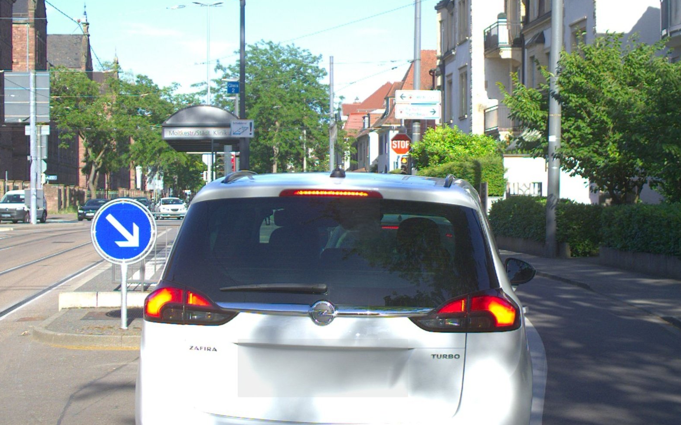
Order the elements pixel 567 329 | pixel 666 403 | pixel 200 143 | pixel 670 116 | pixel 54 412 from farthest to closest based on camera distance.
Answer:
pixel 200 143
pixel 670 116
pixel 567 329
pixel 666 403
pixel 54 412

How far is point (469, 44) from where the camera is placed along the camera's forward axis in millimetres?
71195

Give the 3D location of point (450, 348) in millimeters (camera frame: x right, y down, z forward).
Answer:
(458, 568, 6231)

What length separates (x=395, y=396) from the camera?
6212 mm

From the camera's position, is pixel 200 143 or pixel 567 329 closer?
pixel 567 329

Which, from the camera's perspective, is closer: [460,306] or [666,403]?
[460,306]

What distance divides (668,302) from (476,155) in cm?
3546

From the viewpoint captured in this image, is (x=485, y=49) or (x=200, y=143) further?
(x=485, y=49)

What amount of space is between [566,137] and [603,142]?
0.87 m

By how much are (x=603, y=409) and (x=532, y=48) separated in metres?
53.7

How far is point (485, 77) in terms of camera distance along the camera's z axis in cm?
6705

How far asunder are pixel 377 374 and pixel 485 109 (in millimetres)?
61365

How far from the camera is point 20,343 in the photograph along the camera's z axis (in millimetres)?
14890

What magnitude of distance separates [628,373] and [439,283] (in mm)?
7563

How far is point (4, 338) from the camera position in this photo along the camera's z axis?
15257mm

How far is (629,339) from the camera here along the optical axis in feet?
53.6

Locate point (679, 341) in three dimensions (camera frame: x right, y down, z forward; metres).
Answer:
(3.72, 1.41, 16.41)

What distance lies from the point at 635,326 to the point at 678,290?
6.09 meters

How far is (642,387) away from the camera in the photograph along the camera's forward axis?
1234 centimetres

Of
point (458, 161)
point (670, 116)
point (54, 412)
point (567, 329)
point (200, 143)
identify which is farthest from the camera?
point (458, 161)

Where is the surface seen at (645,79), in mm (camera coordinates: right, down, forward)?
(7163, -3094, 35089)

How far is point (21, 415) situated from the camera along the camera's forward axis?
10286 millimetres

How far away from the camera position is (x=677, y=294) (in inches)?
916
